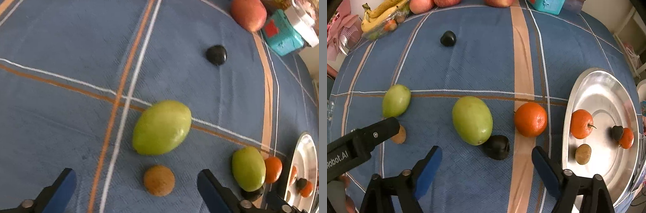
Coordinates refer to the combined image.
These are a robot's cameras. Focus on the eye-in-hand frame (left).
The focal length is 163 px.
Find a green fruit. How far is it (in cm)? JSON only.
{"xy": [161, 127], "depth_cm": 11.6}
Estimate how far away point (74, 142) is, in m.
0.13
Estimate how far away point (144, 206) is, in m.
0.13
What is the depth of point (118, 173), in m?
0.13
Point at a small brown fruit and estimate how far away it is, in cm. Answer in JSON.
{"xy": [159, 180], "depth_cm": 12.2}
